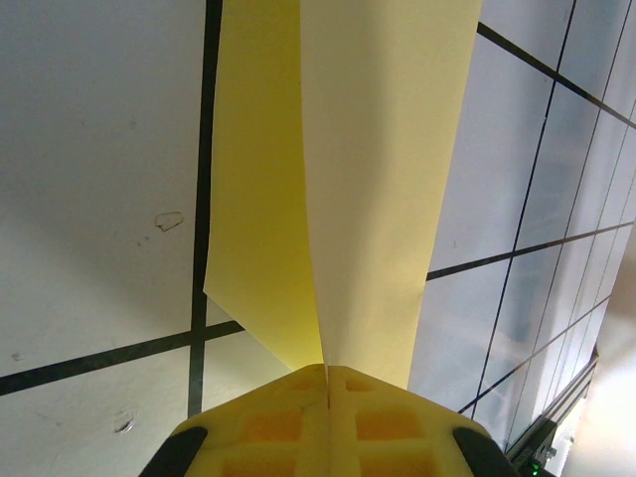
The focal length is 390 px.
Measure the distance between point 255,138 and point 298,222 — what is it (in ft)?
0.086

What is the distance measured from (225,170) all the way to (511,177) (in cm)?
16.7

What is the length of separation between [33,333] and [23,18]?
5.5 cm

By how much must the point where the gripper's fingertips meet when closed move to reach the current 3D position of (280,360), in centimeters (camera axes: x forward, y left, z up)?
(2.8, 1.2, -0.3)

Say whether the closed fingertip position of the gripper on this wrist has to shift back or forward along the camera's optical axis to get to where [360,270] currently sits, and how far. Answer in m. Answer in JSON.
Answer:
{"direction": "forward", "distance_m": 0.039}

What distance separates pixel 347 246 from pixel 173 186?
5.9 cm

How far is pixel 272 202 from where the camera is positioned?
102 millimetres

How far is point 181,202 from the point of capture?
87mm

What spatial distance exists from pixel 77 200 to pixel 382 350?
0.122m

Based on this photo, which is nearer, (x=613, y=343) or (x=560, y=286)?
(x=560, y=286)

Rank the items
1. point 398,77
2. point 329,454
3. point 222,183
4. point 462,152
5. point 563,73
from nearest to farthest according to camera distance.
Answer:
point 329,454
point 222,183
point 398,77
point 462,152
point 563,73

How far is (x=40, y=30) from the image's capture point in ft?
0.207

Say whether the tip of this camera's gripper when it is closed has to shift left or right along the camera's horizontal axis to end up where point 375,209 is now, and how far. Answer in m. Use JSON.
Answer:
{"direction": "right", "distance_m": 0.018}

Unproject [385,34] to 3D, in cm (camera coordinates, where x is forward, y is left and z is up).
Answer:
(11.2, -2.0, 5.9)

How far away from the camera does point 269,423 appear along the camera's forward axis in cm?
7.2

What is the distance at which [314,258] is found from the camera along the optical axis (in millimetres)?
117

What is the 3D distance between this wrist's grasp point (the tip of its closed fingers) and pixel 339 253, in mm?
43

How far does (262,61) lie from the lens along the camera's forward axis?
90 millimetres

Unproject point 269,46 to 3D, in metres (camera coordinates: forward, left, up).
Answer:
(0.090, 0.011, 0.045)

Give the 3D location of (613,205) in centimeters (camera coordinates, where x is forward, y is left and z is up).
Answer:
(38.8, -29.7, 3.6)

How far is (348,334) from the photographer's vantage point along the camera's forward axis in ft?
0.452

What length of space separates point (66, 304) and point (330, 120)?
0.250 feet

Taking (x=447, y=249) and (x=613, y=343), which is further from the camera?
(x=613, y=343)

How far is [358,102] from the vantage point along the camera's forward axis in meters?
0.112

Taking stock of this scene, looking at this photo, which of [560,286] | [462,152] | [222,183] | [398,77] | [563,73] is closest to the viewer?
[222,183]

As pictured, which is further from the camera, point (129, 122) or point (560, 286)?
point (560, 286)

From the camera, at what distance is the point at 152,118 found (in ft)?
0.257
